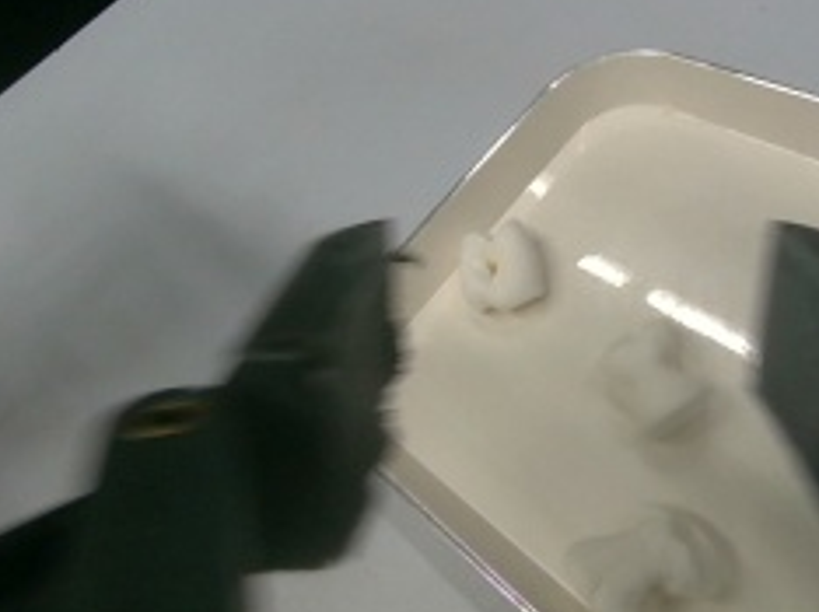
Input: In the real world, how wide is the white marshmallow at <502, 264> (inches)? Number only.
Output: 1.0
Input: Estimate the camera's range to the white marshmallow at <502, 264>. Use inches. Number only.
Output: 8.6
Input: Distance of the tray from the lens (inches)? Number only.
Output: 9.3
